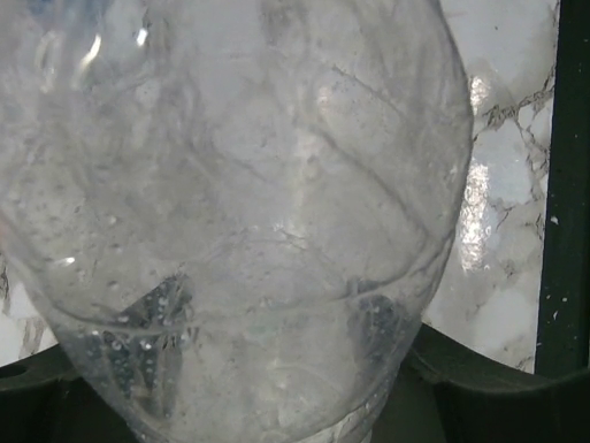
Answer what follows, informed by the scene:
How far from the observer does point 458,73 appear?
12.60 inches

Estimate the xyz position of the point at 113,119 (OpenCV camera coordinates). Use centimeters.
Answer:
(-14.2, -8.0, 35.1)

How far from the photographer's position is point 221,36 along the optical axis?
35.8 centimetres

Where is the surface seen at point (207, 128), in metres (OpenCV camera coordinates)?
(-0.066, -0.070, 0.340)

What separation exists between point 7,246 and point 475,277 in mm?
334

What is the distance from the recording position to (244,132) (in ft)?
1.10

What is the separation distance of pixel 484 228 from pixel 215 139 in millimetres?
199

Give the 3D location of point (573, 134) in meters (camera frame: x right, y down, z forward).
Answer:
(0.187, -0.059, 0.304)

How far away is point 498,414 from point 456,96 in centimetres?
30.5

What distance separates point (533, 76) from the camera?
31.3 centimetres

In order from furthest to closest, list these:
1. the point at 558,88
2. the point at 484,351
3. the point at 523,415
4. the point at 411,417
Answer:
the point at 558,88 → the point at 484,351 → the point at 411,417 → the point at 523,415

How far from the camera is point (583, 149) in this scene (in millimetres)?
301

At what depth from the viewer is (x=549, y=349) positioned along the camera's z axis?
10.87 inches

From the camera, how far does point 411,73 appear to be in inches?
12.85

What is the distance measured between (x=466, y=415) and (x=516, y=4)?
0.36m

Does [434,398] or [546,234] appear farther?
[546,234]

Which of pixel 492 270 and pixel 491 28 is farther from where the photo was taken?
pixel 491 28

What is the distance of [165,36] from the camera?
365 millimetres

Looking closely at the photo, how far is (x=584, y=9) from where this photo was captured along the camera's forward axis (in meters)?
0.32

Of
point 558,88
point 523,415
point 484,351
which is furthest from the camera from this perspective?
point 558,88

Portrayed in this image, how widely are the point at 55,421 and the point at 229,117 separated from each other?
0.30 m

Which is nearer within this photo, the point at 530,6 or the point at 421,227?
the point at 421,227

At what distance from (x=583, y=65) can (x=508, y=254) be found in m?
0.15
